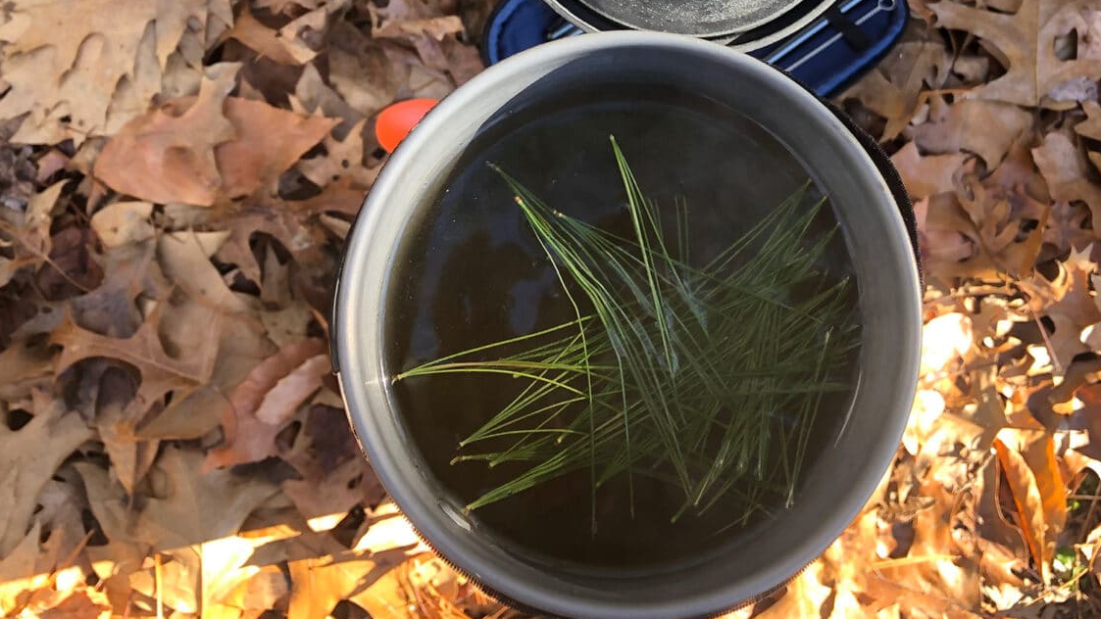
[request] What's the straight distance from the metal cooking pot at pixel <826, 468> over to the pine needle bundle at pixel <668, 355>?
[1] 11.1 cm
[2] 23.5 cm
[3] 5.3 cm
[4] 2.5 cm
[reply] [3]
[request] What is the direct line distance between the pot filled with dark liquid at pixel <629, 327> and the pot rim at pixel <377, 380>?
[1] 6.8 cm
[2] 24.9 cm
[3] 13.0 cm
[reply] [1]
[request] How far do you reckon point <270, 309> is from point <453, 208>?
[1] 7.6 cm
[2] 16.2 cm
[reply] [2]
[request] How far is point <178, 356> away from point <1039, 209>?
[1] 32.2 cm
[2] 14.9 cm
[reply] [1]
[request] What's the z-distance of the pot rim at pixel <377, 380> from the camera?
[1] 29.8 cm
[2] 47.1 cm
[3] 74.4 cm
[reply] [1]
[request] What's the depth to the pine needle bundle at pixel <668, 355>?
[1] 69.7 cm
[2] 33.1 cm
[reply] [2]
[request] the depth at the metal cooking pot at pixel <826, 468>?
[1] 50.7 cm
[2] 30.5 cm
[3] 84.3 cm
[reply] [2]
